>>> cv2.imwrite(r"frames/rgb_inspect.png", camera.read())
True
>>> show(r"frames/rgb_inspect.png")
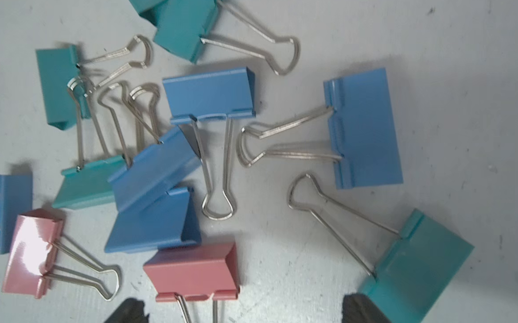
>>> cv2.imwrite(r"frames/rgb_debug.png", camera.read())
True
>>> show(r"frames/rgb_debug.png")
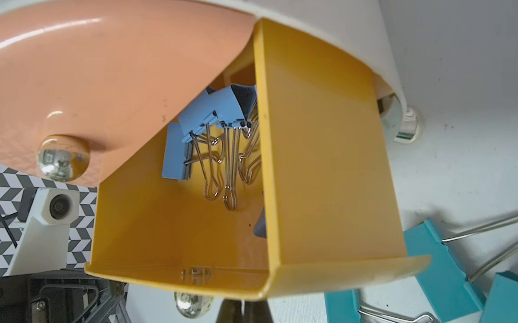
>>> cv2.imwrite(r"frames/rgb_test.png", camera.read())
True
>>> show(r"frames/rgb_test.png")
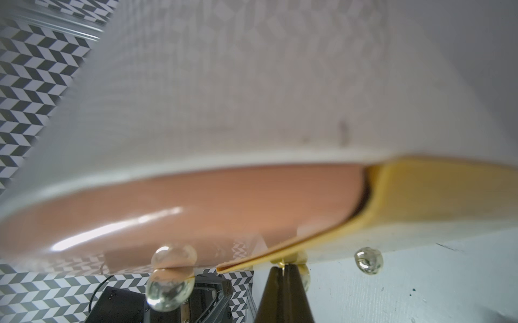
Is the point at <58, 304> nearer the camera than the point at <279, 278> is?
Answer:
no
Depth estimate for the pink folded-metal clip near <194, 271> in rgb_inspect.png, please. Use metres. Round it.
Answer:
0.15m
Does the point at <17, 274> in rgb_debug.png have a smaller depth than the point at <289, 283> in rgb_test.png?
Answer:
no
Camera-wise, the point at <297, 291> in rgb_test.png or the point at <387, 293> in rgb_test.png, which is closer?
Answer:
the point at <297, 291> in rgb_test.png
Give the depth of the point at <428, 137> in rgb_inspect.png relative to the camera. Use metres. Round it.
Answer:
0.15m
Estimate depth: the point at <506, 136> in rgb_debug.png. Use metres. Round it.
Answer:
0.18m
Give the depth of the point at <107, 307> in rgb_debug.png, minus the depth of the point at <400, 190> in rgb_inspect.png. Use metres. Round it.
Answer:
0.08m
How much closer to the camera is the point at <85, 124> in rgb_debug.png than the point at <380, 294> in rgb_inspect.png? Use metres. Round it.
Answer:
0.04m
